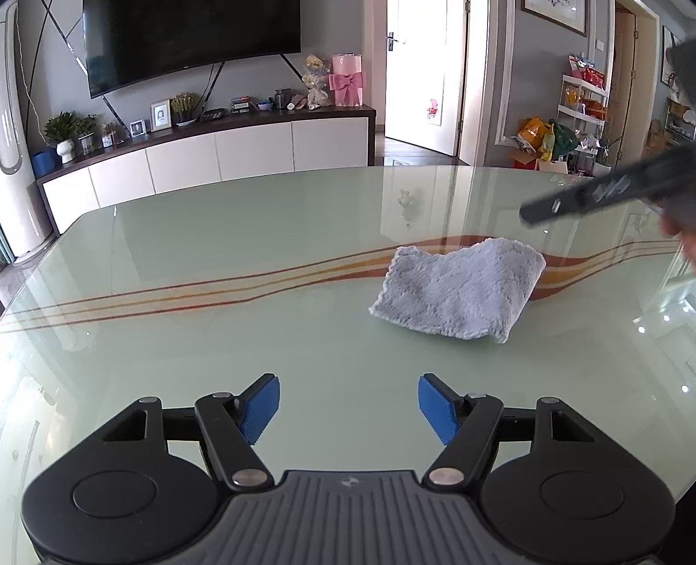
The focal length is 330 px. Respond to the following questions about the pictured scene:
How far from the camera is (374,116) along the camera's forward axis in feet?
4.977

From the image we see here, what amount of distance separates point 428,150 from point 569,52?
4.731ft

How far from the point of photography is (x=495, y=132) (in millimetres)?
1958

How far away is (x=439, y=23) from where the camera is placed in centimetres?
178.8

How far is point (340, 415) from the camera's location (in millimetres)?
216

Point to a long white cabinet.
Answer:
(203, 157)

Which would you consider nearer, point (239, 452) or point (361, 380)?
point (239, 452)

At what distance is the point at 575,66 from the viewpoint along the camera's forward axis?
1540 mm

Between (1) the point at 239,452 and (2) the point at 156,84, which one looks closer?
(1) the point at 239,452

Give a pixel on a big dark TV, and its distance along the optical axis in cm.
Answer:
[189,35], 123.2 cm

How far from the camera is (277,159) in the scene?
156.1cm

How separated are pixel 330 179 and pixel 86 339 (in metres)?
0.446

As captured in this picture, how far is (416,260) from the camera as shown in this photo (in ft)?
0.955

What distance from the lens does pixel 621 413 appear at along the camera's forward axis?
19.4cm

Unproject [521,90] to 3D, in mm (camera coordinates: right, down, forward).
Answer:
(1155, -1308, 1759)

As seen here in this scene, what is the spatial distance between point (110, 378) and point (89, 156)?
6.169 ft

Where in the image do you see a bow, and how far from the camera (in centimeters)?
[346, 79], 152.4 centimeters

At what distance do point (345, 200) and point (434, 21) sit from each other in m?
2.290

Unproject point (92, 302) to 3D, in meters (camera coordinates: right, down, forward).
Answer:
(-0.302, 0.019, 0.311)

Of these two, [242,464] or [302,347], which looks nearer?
[242,464]

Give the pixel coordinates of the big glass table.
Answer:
[211,269]
